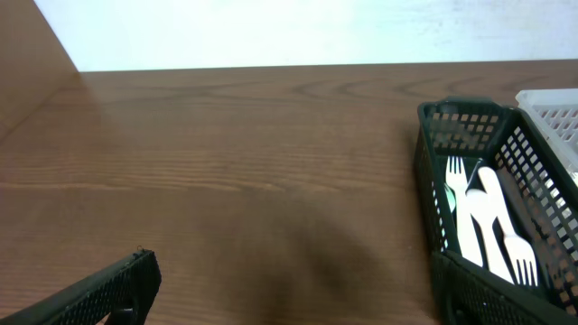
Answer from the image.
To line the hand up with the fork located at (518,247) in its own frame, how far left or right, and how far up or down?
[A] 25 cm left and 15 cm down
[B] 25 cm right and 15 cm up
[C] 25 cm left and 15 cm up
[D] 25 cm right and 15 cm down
D
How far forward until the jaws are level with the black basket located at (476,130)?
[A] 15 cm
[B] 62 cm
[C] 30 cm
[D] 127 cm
C
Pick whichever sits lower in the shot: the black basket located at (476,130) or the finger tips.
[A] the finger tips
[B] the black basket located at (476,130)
A
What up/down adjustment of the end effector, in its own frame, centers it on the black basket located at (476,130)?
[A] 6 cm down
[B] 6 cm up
A
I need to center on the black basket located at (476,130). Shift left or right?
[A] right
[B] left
A
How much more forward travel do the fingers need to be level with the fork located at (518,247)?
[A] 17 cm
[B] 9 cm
A
